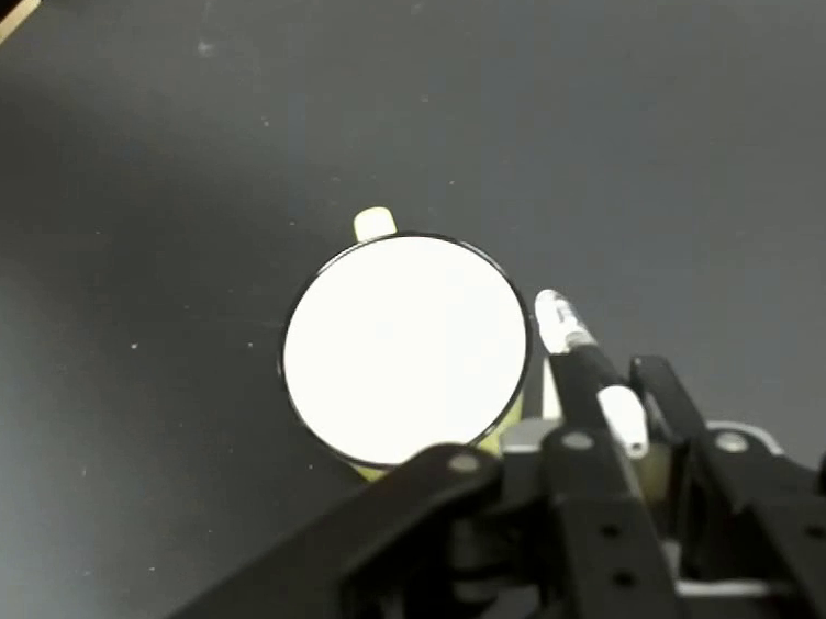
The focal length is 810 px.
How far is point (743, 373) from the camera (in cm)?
37.5
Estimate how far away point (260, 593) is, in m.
0.093
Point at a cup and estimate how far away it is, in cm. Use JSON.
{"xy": [406, 333], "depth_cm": 30.4}
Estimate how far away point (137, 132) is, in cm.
45.9
